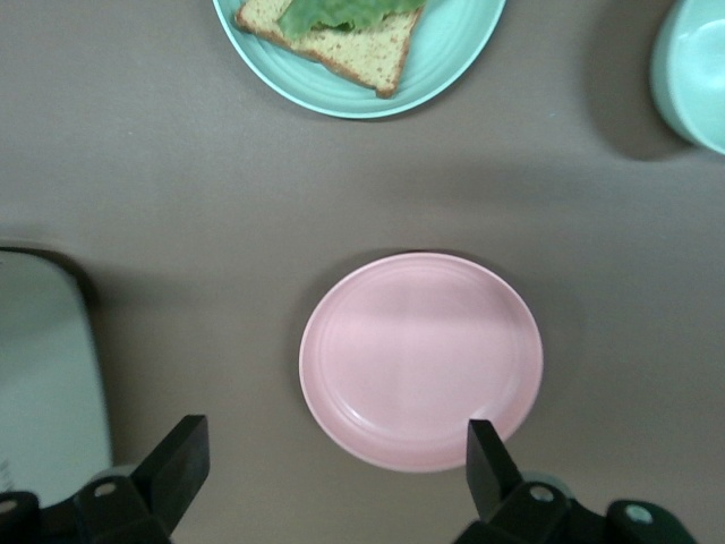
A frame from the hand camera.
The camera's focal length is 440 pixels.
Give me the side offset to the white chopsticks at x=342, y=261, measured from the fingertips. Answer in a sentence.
I can't find the white chopsticks in this picture.
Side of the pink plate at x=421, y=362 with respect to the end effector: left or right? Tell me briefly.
Right, no doubt.
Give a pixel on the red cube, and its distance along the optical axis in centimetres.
I can't tell, because I don't see any red cube.
